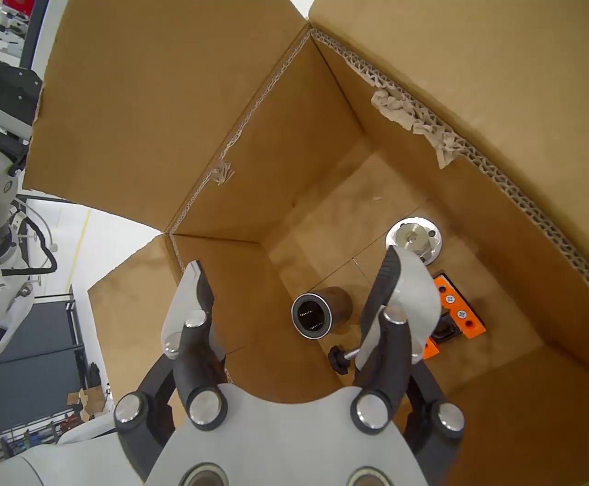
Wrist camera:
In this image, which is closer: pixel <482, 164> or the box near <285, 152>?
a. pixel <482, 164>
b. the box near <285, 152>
a
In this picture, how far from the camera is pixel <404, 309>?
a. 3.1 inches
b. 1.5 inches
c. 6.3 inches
a
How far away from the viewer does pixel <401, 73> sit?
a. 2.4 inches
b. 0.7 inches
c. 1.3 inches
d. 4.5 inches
d
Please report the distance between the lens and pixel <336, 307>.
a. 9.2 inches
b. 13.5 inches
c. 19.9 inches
a
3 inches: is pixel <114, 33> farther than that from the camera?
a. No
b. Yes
b
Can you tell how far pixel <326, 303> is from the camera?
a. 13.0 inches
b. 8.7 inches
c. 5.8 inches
b
